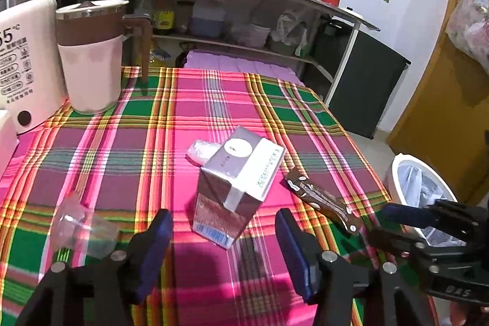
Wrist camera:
What is the depth value of the tissue box near (x=236, y=178) (millimeters)? Digits only.
Answer: 111
How much jaw opening does the tissue box near (x=236, y=178) require (millimeters)? Digits only.
Answer: 36
